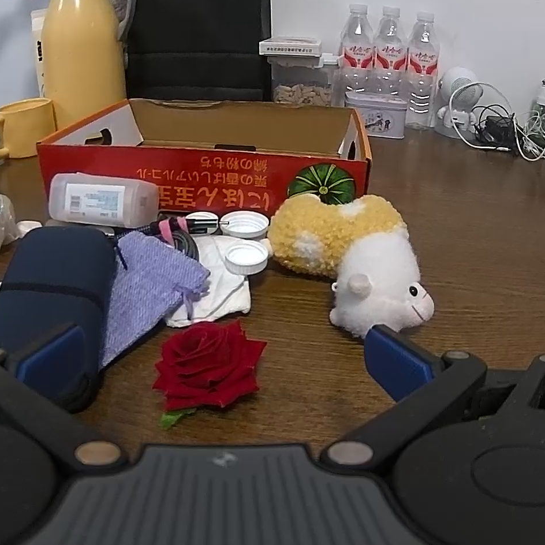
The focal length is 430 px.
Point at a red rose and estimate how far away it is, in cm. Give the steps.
Pixel: (207, 365)
Opposite edges: (157, 369), (257, 360)
Span in the image = √((257 − 157)² + (369 − 360)²) = 100 px
Actual span ≈ 5.1 cm
Distance from the camera = focal length × actual span / span in the image = 430 × 5.1 / 100 = 21.9 cm
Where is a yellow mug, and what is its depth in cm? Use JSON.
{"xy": [21, 123], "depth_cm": 58.4}
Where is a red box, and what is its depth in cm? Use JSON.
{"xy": [220, 157], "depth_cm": 36.9}
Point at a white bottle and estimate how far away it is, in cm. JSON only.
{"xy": [422, 45], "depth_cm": 67.8}
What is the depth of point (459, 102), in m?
0.679
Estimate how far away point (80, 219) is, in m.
0.352
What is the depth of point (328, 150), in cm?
56.8
